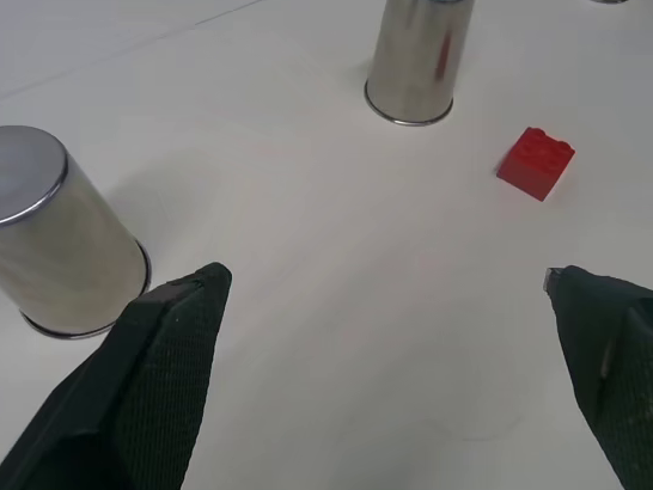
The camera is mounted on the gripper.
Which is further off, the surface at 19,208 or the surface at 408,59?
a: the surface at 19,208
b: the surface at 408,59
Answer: b
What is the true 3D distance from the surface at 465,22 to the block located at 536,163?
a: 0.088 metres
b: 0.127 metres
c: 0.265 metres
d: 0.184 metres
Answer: a
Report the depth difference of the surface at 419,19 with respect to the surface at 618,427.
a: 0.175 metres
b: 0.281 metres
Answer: a
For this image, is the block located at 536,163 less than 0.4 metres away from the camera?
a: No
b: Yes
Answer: b
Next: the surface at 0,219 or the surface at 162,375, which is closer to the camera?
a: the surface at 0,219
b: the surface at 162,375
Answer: b
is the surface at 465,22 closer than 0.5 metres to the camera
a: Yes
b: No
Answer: a
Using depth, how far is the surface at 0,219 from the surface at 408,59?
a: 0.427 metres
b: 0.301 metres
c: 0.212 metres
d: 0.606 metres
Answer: c
